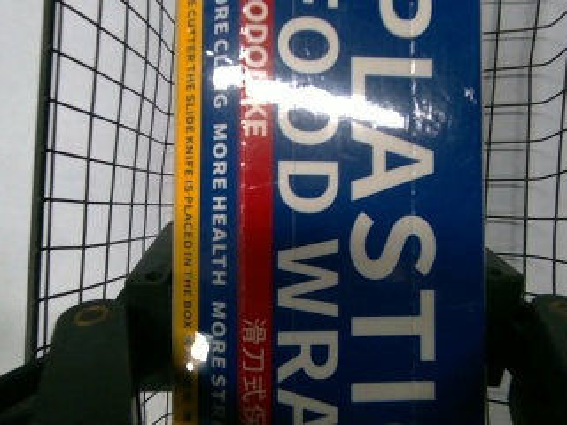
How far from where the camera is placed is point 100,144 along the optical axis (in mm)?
180

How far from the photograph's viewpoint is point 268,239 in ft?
0.193

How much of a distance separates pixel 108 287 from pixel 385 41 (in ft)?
0.539

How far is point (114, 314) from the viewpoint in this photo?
6.2 centimetres

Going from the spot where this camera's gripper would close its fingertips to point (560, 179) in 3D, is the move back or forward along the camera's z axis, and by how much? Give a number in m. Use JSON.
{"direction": "forward", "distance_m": 0.023}

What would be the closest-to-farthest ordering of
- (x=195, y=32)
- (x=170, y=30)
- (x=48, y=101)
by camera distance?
(x=195, y=32) → (x=48, y=101) → (x=170, y=30)

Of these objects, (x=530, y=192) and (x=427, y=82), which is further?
(x=530, y=192)

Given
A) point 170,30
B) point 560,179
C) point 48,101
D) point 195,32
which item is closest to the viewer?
point 195,32

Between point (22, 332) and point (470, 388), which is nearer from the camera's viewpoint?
point (470, 388)

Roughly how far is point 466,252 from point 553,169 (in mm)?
101

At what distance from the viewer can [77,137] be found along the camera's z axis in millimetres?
183

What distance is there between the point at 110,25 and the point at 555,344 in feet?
0.668

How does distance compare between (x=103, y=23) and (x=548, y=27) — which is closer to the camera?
(x=548, y=27)

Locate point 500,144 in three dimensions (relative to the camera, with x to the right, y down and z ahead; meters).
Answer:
(0.078, -0.024, 0.139)

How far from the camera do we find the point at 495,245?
0.457ft

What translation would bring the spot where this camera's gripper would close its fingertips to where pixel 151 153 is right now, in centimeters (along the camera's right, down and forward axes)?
(-6.6, -3.6, 6.1)

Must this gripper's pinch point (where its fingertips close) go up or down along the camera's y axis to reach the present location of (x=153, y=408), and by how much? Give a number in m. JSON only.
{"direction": "down", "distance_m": 0.080}

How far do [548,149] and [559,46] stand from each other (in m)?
0.036

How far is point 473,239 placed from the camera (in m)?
0.061

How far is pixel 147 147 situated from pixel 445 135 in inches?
5.58

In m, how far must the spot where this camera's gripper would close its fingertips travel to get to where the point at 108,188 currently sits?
0.112

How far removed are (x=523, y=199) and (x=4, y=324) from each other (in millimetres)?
243

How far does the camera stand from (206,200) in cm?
5.9

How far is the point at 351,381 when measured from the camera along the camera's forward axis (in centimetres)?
5.8

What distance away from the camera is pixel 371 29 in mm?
61

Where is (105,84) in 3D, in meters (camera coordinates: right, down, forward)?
(-0.085, -0.061, 0.180)

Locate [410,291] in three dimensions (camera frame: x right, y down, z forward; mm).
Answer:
(20, 12, 60)
